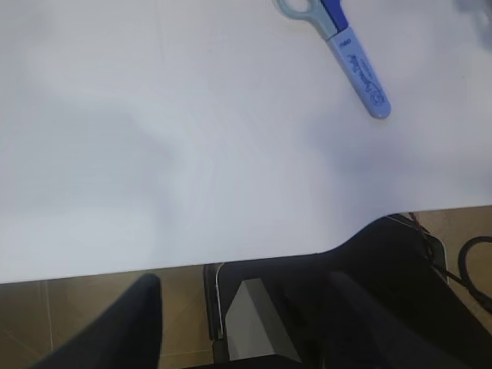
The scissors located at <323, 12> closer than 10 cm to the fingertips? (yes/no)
No
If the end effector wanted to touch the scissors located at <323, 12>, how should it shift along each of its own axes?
Right by 5.8 cm, up by 8.3 cm, forward by 22.0 cm
